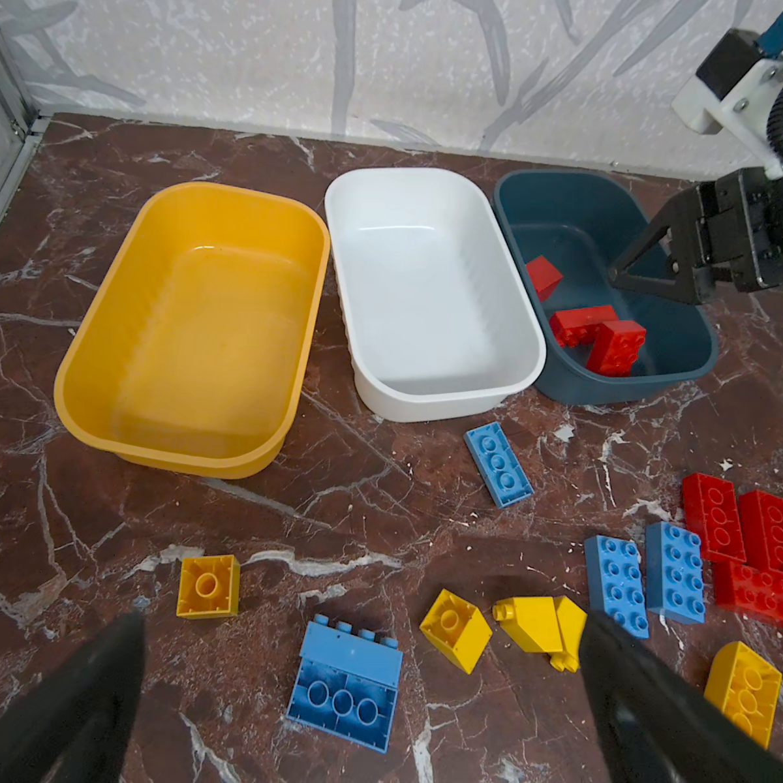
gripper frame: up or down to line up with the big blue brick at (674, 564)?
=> down
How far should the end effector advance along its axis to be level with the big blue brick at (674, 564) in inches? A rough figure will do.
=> 7
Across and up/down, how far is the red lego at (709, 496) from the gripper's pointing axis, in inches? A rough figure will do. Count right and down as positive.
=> (+12, +6)
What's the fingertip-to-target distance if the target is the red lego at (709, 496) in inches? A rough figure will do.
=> 16
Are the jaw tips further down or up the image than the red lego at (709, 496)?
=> down
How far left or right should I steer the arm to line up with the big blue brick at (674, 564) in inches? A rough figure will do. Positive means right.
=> +10
